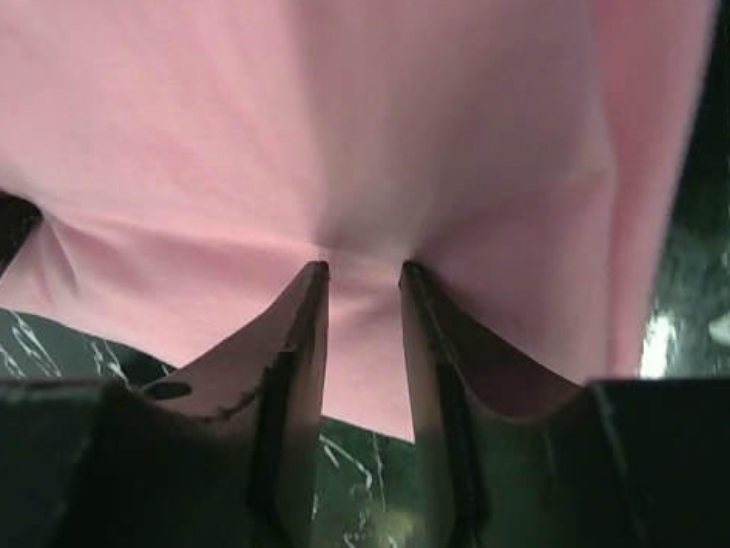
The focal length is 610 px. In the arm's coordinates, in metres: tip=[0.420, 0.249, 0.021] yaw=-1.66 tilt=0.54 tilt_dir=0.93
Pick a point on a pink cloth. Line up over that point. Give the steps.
Pink cloth: at (261, 48)
Spot straight below the gripper: (371, 268)
Error right in the image: about -0.024 m
Error up in the image: about 0.054 m
Image right, in the arm's axes = (cos(yaw), sin(yaw)) = (cos(-1.66), sin(-1.66)) = (-0.089, -0.996)
Image up, in the arm's axes = (-sin(yaw), cos(yaw)) = (0.996, -0.089)
Move = error right * image right + error up * image up = -0.024 * (-0.089, -0.996) + 0.054 * (0.996, -0.089) = (0.056, 0.019) m
Target = tip + move = (0.420, 0.249) + (0.056, 0.019) = (0.476, 0.268) m
Length of the move = sqrt(0.056^2 + 0.019^2) = 0.059 m
Lined up before moving (within 0.02 m)? 0.059 >= 0.02, so no
